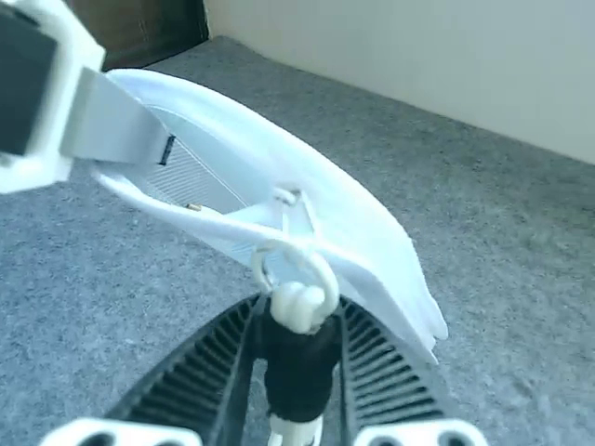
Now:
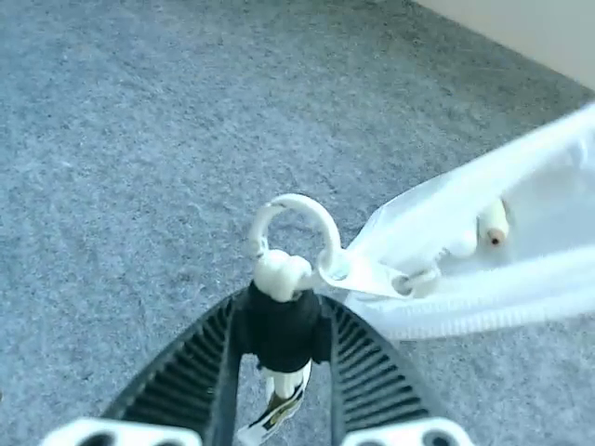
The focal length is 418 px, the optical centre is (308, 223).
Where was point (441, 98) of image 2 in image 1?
[515, 226]
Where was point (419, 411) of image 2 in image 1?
on the gripper
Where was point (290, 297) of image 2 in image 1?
moved
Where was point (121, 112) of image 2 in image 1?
[186, 275]
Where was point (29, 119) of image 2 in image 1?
[101, 290]
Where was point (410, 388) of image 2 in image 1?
on the gripper
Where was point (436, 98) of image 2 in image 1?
[510, 228]
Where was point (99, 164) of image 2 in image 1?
[164, 336]
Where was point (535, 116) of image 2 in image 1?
out of view
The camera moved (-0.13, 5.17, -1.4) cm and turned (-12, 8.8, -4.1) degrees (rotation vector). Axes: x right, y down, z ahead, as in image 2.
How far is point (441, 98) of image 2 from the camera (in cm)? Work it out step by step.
In image 1: (515, 226)
Lens distortion: small
Corrected for the turn = (515, 226) rotated by (12, -8.8, 4.1) degrees = (445, 152)
Shift in y = 152 - 98 = 54 px
Pixels from centre = 152 - 223 = -71 px
Depth = (focal length * move down - pixels from centre * move ahead) / shift = (418 * 5.17 - (-71) * (-1.4)) / 54 = (2161.06 - 99.4) / 54 = 2061.66 / 54 = 38.2 cm
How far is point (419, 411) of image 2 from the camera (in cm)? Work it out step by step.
In image 1: it moves with the camera, so can't triangulate
Estimated depth: about 8.1 cm
